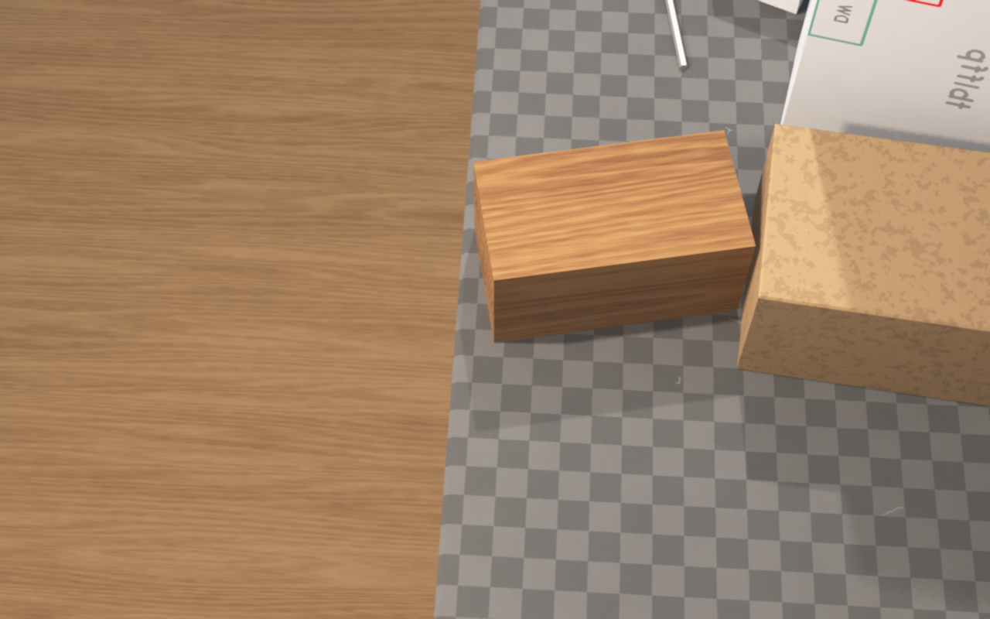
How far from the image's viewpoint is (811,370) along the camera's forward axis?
0.58 metres

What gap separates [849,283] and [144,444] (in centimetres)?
114.5

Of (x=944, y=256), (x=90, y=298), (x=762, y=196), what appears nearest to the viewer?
(x=944, y=256)

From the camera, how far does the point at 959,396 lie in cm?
57.9

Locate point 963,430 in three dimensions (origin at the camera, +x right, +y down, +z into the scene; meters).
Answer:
(0.177, 0.046, 0.578)

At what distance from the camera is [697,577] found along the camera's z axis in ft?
1.80

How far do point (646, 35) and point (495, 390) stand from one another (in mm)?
185

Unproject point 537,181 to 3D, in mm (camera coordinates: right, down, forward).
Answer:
(16, -48, 574)

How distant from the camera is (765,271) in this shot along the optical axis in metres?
0.55

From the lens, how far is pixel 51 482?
1.55 meters

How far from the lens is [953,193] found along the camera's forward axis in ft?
1.84

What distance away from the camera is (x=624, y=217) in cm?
56.7

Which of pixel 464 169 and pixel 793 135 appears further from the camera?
pixel 464 169

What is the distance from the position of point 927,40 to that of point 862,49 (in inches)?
0.95

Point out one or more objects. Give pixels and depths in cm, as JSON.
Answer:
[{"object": "block", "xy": [611, 235], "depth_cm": 56.3}]

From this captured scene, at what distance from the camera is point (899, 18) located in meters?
0.55

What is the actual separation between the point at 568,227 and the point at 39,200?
1272 millimetres
